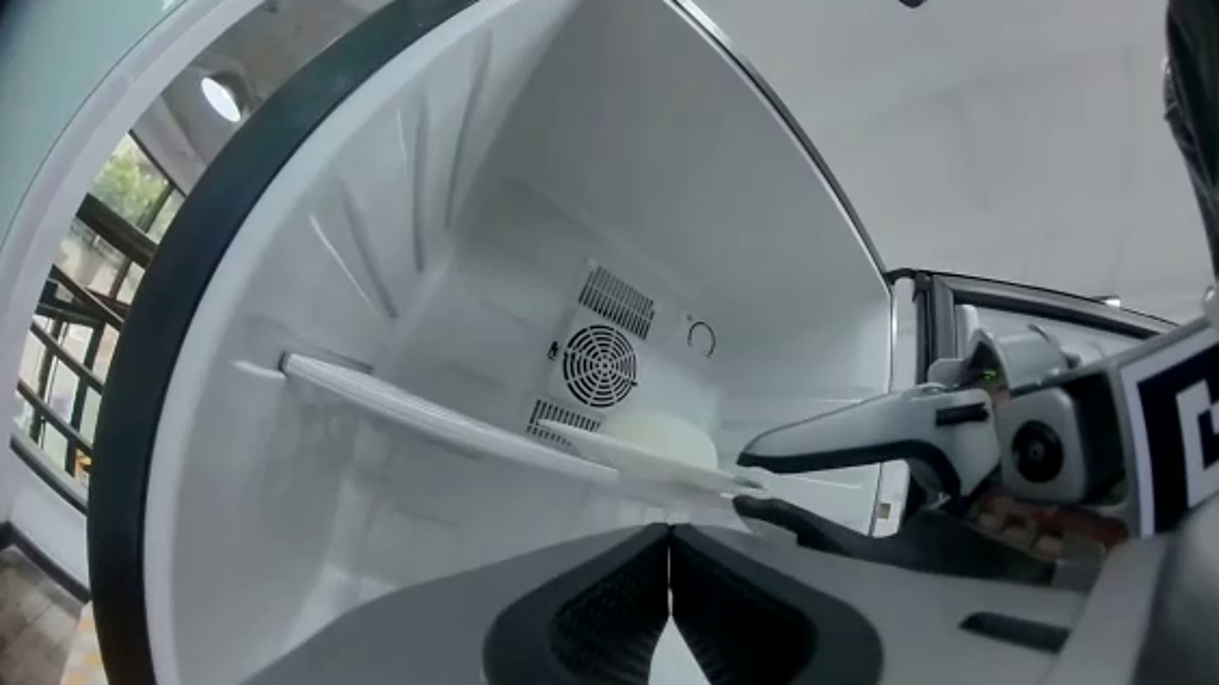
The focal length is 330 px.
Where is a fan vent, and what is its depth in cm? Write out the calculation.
Position in the image: (612, 299)
Edges: (586, 283), (652, 320)
Apparent span = √((652 − 586)² + (320 − 283)²) = 76 px
Physical span ≈ 8.2 cm
Depth = focal length × physical span ÷ apparent span = 330 × 8.2 ÷ 76 = 35.6 cm
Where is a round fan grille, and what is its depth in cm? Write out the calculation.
Position in the image: (601, 364)
Edges: (599, 325), (599, 407)
Apparent span = 407 − 325 = 82 px
Physical span ≈ 8.2 cm
Depth = focal length × physical span ÷ apparent span = 330 × 8.2 ÷ 82 = 33.0 cm
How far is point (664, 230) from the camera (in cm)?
30.2
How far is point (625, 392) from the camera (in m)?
0.335
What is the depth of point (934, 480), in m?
0.107
